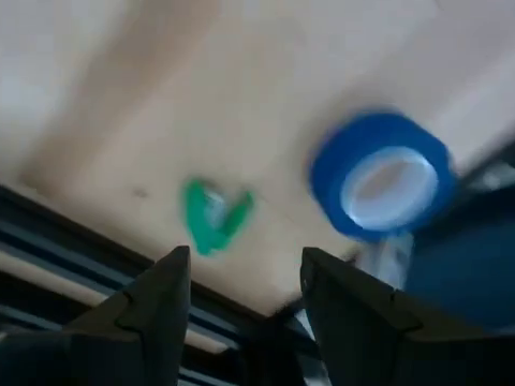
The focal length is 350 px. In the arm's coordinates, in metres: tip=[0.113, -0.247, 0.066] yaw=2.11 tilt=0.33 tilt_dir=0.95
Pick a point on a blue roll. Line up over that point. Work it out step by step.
Blue roll: at (383, 175)
Going straight down, the gripper lands at: (211, 144)
Gap right in the picture ≈ 0.077 m
Gap up in the picture ≈ -0.008 m
Picture right, in the arm's axes = (cos(yaw), sin(yaw)) = (cos(2.11), sin(2.11)) = (-0.513, 0.858)
Picture up, in the arm's axes = (-sin(yaw), cos(yaw)) = (-0.858, -0.513)
Move = gap right × picture right + gap up × picture up = 0.077 × (-0.513, 0.858) + (-0.008) × (-0.858, -0.513) = (-0.033, 0.070) m
Goal = tip + move = (0.113, -0.247) + (-0.033, 0.070) = (0.080, -0.177) m
Distance to move = √((-0.033)² + 0.070²) = 0.077 m
Lined up before moving (within 0.02 m)? 0.077 ≥ 0.02, so no
